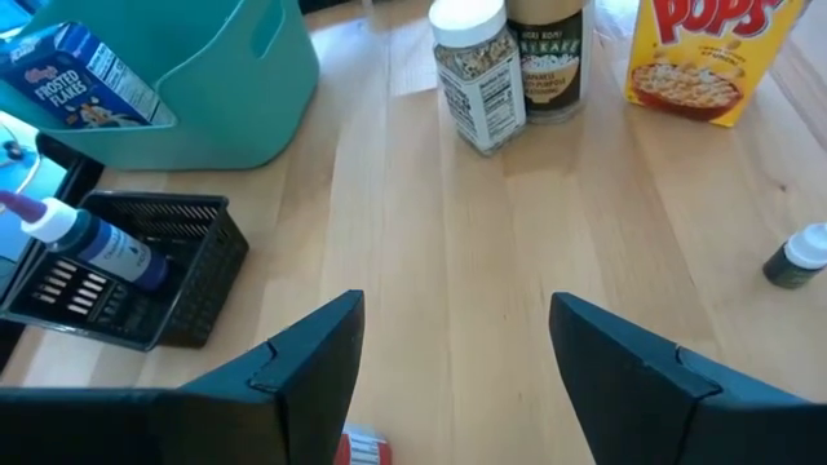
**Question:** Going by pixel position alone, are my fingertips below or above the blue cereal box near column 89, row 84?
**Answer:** below

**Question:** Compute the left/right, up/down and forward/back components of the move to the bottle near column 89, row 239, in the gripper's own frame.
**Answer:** left 9 in / down 2 in / forward 7 in

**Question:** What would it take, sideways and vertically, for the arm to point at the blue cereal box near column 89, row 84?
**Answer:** left 12 in / up 2 in

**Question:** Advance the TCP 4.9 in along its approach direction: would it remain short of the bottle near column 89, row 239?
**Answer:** yes

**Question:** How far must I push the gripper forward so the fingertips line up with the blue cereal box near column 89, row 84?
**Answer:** 11 in

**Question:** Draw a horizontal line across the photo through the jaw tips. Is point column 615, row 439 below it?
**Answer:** yes

